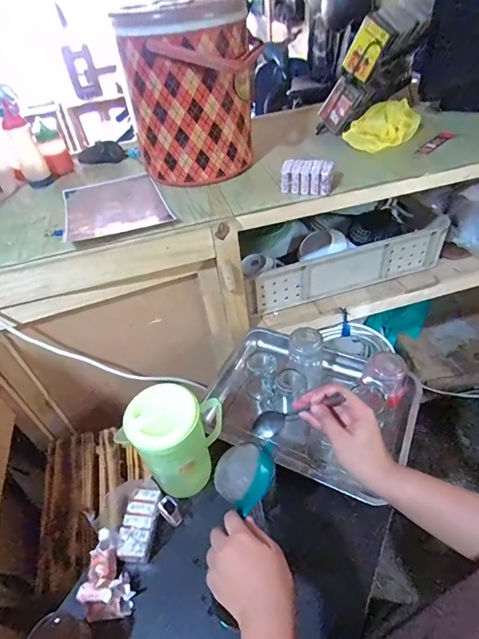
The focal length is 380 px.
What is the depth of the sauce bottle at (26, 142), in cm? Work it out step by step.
Endpoints: (1, 100), (43, 187)
Physical span ~ 23.4 cm
Apparent span = sqrt((43 - 1)**2 + (187 - 100)**2) = 97 px
Depth = focal length * physical span / apparent span = 380 * 23.4 / 97 = 91.7 cm
